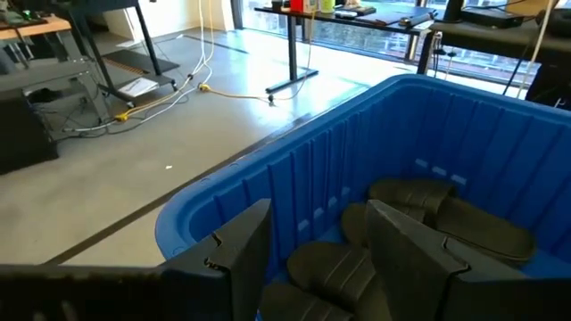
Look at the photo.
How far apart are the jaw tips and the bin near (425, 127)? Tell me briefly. About 44.4 cm straight-line.
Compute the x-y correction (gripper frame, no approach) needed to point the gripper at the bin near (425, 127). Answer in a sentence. Shift 22.0 cm right and 5.4 cm down.
